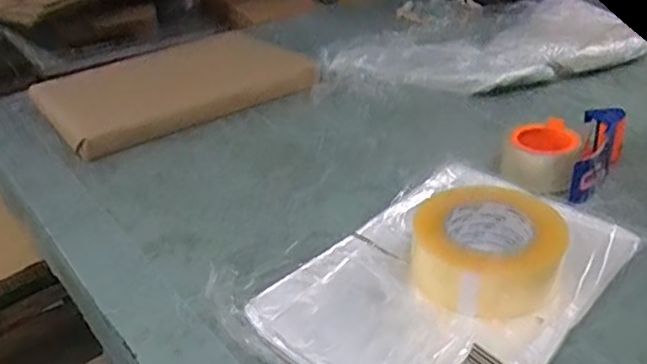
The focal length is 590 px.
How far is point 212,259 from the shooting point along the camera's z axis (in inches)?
24.45

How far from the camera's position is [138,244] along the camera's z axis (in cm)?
67.0

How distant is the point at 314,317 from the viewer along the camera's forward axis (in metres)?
0.514

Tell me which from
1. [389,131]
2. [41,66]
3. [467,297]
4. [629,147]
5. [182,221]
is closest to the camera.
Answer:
[467,297]

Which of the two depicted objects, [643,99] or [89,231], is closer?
[89,231]

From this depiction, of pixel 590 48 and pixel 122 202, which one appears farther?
pixel 590 48

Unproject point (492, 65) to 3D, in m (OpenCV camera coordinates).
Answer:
(0.263, -0.182, 0.926)

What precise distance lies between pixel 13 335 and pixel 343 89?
1.316 m

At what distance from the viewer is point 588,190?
2.181ft

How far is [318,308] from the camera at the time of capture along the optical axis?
521 millimetres

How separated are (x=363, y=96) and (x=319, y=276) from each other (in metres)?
0.468

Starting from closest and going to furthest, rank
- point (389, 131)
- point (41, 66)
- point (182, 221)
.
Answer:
point (182, 221)
point (389, 131)
point (41, 66)

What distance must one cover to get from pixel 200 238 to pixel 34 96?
0.639 meters

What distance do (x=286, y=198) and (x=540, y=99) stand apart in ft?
1.513

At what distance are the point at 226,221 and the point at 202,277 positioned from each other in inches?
4.65

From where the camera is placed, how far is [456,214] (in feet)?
1.887

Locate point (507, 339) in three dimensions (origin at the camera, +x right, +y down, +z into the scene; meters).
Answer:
(0.150, 0.129, 0.485)

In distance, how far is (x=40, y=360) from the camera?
5.614 feet

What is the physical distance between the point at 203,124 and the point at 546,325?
61.4cm

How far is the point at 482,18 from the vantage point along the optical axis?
1219 millimetres

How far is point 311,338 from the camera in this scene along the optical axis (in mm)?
494

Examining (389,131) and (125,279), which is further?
(389,131)

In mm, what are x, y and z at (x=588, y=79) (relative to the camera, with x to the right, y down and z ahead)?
(440, -170, 987)
